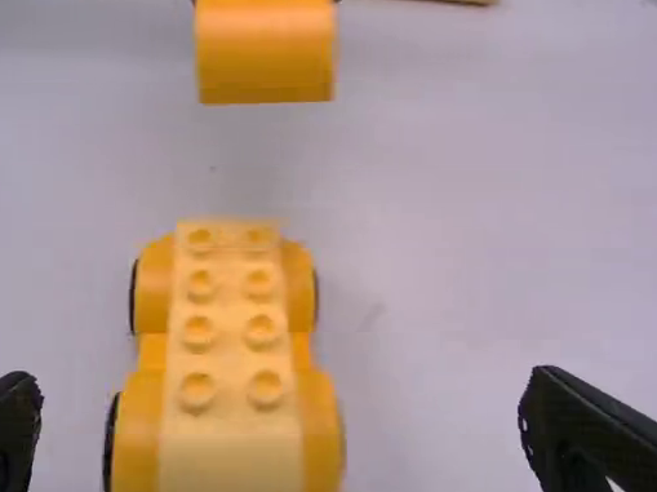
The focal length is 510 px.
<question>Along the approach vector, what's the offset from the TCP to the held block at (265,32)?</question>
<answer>2.1 in</answer>
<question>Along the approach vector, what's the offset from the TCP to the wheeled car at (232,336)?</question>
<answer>1.3 in</answer>
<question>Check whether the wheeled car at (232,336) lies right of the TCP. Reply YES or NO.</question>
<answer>NO</answer>
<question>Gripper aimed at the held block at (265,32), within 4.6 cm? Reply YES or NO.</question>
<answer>NO</answer>
